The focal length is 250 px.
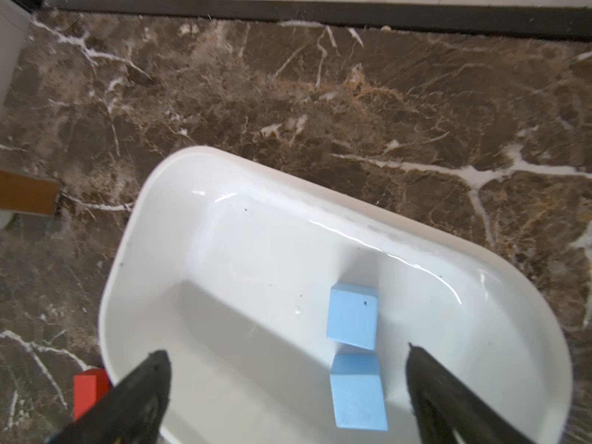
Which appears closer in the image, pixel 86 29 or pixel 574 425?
pixel 574 425

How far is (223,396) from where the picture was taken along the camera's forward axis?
0.181 metres

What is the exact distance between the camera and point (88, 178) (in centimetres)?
28.4

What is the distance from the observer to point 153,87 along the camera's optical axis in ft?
0.881

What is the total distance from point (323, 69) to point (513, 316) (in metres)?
0.205

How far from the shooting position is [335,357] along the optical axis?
0.179m

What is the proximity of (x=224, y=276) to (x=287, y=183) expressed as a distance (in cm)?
11.4

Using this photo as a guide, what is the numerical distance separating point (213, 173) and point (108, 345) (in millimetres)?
133

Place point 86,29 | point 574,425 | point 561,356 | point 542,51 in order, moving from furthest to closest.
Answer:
point 86,29 > point 542,51 > point 574,425 > point 561,356

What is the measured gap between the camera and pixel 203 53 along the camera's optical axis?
0.830ft

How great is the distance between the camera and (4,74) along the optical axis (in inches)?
15.47

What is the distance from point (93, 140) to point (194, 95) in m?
0.146

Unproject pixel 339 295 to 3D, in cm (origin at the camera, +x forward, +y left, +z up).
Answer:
(16.1, -2.7, -4.3)

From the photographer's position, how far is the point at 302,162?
0.210 metres

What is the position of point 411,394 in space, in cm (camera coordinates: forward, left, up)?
(9.5, -4.3, -6.0)

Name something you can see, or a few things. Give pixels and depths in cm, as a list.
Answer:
- white dish (179,191): 18.6 cm

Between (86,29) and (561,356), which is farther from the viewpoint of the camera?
(86,29)

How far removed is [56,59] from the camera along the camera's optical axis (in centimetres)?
32.6
